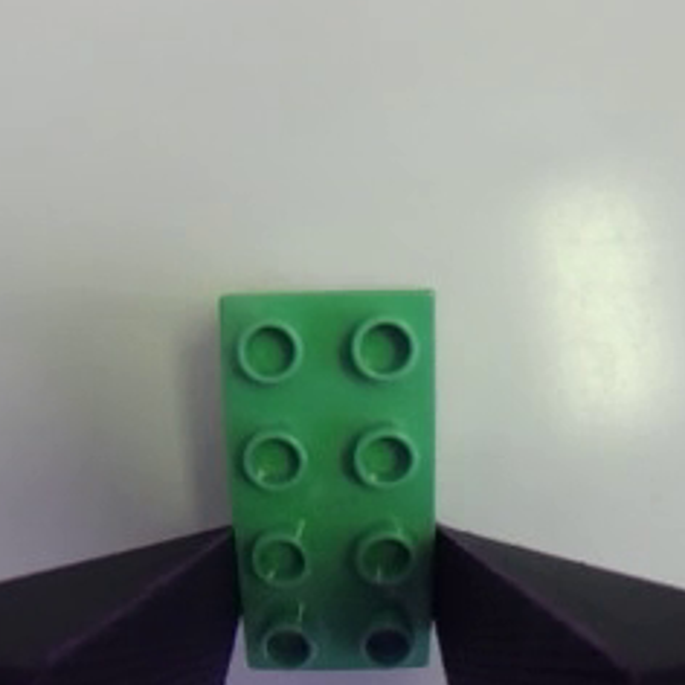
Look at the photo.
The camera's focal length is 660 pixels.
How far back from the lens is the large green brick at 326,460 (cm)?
10.2 centimetres, roughly.
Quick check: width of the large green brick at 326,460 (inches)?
About 1.3 inches.
